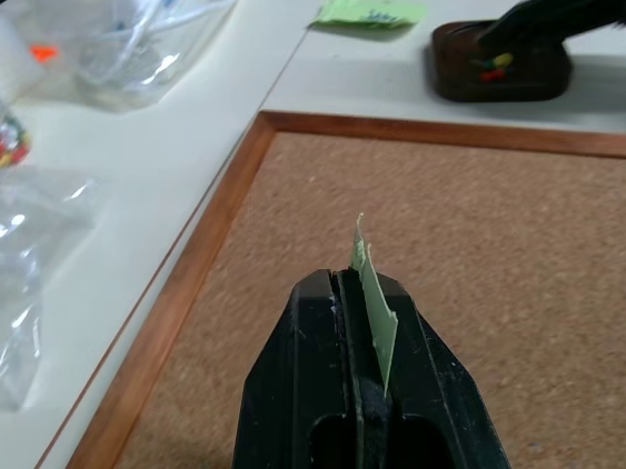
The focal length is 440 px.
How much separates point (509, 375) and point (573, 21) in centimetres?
22.8

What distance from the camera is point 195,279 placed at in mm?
219

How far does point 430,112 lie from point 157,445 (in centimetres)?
24.5

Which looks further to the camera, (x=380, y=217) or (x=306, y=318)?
(x=380, y=217)

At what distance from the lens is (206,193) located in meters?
0.264

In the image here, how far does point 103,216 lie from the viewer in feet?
0.871

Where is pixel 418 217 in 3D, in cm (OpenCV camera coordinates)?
(5.4, -0.9, 22.8)

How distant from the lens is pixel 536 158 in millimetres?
247

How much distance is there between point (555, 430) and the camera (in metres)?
0.157

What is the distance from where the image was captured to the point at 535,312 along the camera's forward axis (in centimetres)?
18.7

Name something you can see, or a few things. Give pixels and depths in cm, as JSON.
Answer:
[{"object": "green note", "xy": [373, 303], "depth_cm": 7.4}]

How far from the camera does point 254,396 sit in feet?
0.208

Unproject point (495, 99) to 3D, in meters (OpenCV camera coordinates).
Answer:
(0.119, -0.088, 0.289)

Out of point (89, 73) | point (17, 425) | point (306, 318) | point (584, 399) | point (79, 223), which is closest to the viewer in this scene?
point (306, 318)

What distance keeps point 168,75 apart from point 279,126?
119 millimetres

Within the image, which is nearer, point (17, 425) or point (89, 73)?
point (17, 425)

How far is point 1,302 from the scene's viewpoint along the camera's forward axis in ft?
0.728

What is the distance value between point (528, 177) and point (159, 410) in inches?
8.53
